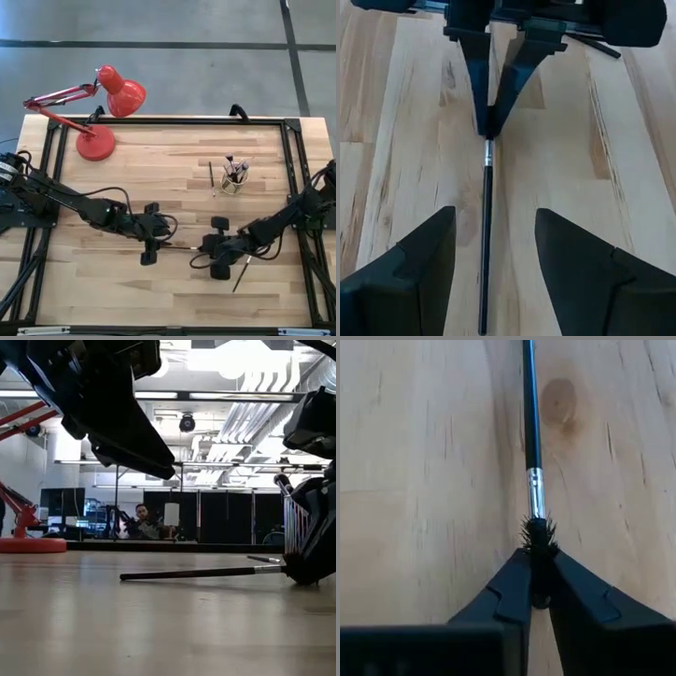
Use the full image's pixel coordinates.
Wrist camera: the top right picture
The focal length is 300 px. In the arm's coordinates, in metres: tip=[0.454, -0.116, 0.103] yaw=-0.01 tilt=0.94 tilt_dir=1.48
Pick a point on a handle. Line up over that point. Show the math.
Handle: pixel (485, 224)
Going straight down, the gripper lands at: (473, 282)
Offset right in the picture ≈ 0.008 m
Offset up in the picture ≈ 0.037 m
Picture right, in the arm's axes = (cos(yaw), sin(yaw)) = (cos(-0.01), sin(-0.01)) = (1.000, -0.010)
Picture up, in the arm's axes = (-sin(yaw), cos(yaw)) = (0.010, 1.000)
Move = offset right · picture right + offset up · picture up = 0.008 · (1.000, -0.010) + 0.037 · (0.010, 1.000) = (0.008, 0.037) m
Target = tip + move = (0.454, -0.116) + (0.008, 0.037) = (0.462, -0.079) m
Distance to move = √(0.008² + 0.037²) = 0.038 m
Lined up before moving (within 0.02 m)? 0.038 ≥ 0.02, so no
